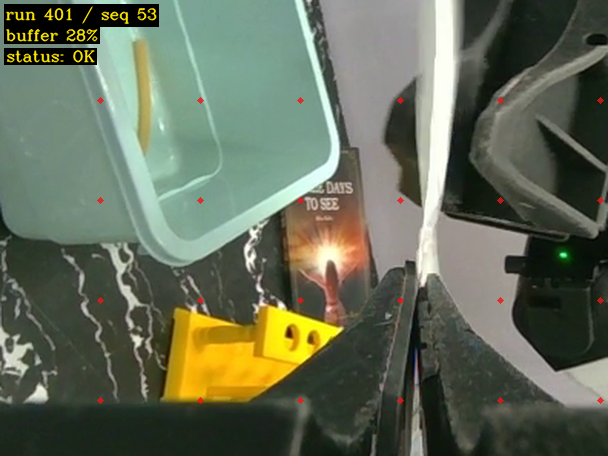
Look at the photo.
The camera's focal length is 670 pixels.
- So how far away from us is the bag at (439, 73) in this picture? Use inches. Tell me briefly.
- It's 7.0 inches away.
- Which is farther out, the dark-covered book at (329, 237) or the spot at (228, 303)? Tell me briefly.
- the dark-covered book at (329, 237)
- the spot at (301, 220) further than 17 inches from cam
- Yes
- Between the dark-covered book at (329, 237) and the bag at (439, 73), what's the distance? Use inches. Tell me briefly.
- Just about 23.3 inches.
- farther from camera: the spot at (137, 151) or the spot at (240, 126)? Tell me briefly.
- It would be the spot at (240, 126).
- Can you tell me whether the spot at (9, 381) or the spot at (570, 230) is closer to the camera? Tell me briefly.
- That would be the spot at (570, 230).
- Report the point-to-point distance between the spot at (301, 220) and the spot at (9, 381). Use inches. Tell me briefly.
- About 13.6 inches.
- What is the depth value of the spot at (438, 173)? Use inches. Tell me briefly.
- Maybe 7.4 inches.
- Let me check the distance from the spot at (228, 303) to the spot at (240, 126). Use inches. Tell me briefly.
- Straight line: 6.7 inches.
